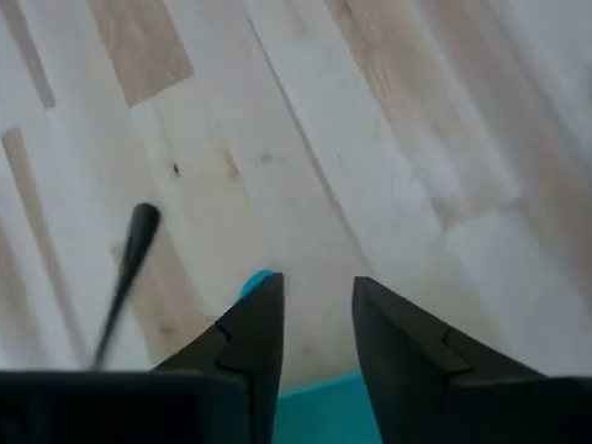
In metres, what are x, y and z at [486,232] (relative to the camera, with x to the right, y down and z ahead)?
(0.099, 0.006, 0.213)

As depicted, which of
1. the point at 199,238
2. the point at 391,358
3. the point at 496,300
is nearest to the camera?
the point at 391,358

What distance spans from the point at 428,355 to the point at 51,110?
0.272m

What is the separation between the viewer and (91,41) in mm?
252

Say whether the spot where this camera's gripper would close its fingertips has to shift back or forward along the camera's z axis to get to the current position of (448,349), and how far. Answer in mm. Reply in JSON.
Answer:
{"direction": "back", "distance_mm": 43}

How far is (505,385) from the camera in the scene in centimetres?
4.6

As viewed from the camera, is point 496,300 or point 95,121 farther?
point 95,121

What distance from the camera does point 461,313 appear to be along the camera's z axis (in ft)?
0.687

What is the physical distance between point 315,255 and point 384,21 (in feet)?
0.458

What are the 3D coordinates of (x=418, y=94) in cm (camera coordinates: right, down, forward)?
(6.8, -7.1, 22.5)

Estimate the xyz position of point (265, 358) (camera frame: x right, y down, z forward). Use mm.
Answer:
(-5, 23, 69)

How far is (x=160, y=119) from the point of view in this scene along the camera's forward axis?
0.790 feet

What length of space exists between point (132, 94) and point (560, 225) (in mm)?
252

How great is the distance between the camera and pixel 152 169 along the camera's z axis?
9.36 inches

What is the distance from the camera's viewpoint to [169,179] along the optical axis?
236mm

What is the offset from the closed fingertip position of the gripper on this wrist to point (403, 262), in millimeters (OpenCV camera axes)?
(50, 2, 107)

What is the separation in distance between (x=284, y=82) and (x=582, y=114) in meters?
0.160

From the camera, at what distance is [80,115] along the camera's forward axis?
0.811 feet

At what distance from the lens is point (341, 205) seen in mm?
223

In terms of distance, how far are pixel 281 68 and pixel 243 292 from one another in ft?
0.431

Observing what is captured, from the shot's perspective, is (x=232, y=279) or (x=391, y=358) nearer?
(x=391, y=358)

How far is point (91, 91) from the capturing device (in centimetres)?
24.8

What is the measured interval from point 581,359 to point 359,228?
0.412 feet

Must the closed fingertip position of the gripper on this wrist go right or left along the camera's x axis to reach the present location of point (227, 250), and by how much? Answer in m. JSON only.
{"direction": "left", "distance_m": 0.046}

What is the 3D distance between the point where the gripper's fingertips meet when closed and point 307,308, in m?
0.113

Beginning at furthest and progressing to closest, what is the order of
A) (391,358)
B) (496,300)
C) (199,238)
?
1. (199,238)
2. (496,300)
3. (391,358)
